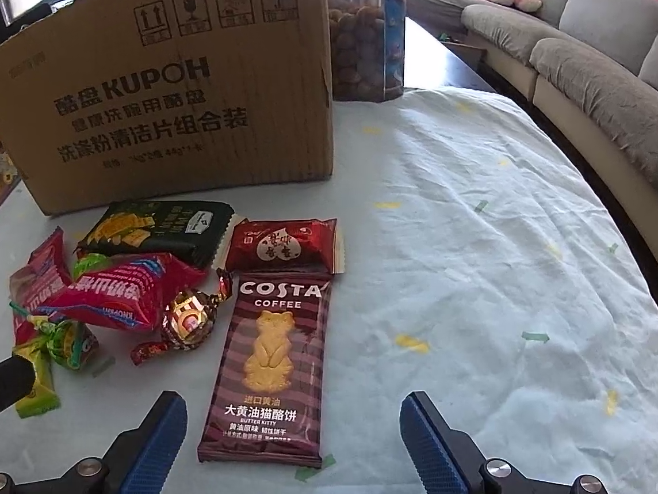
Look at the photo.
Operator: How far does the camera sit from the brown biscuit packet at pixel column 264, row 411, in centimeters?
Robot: 13 centimeters, roughly.
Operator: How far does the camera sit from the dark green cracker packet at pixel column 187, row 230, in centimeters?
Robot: 18 centimeters, roughly.
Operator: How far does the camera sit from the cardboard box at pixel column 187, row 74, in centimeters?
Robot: 15 centimeters, roughly.
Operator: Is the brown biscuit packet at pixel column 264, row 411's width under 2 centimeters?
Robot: no
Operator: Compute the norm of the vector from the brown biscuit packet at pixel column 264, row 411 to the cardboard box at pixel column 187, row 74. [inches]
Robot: ~7 inches
